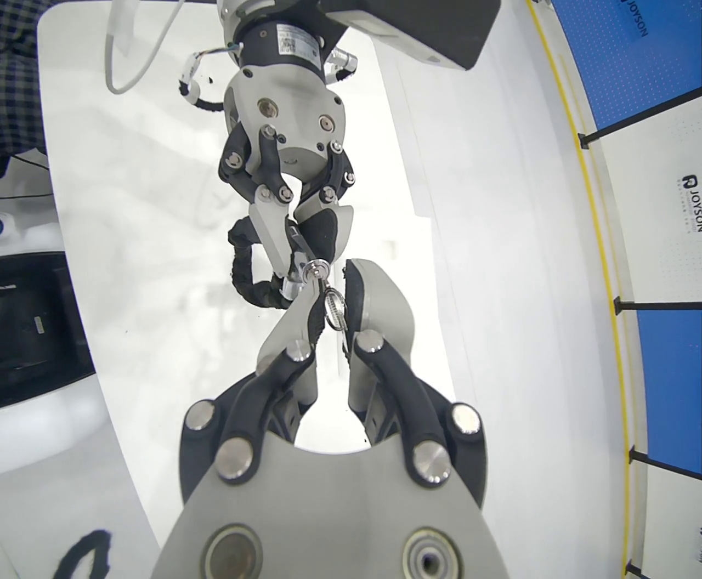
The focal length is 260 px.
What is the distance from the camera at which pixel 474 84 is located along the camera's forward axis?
5.315 ft

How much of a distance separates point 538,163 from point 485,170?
2.059ft

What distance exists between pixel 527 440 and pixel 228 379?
1968 mm

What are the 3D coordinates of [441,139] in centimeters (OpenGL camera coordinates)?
(56.8, 80.2, -146.6)

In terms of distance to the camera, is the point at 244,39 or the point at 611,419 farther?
the point at 611,419

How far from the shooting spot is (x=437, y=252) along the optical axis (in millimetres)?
1391

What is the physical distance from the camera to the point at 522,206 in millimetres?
1704

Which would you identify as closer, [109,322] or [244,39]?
[244,39]

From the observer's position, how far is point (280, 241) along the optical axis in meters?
0.163

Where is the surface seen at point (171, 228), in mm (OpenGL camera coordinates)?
(-261, 77, -391)

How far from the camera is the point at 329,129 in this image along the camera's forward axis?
17.9 cm

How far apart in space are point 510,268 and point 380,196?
1.459 metres

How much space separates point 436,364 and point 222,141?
1.951 feet

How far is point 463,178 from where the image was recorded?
4.958 ft

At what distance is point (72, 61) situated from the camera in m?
0.346

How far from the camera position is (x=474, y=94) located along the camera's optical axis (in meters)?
1.614
